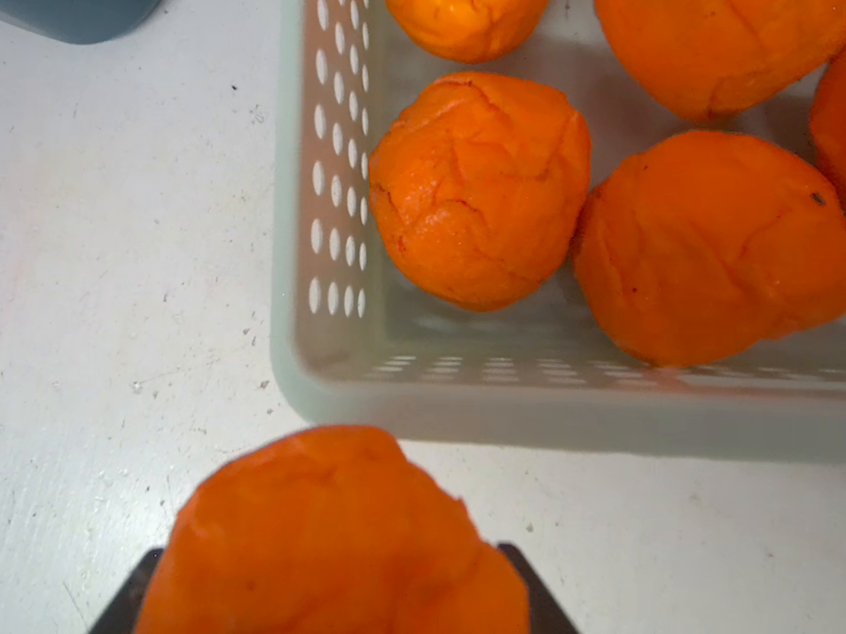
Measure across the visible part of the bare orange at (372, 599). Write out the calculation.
Actual size ≈ 4.3 cm
Edge pixels: (145, 599), (528, 599)
Size in the image = 528 - 145 = 383 px
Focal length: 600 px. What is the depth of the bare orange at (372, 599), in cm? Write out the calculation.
Depth = focal length × actual size / size in the image = 600 × 4.3 / 383 = 6.7 cm
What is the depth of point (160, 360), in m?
0.242
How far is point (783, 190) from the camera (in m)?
0.145
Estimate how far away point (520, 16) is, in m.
0.186
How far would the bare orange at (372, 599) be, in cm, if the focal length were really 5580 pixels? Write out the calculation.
Depth = focal length × actual size / size in the image = 5580 × 4.3 / 383 = 62.6 cm
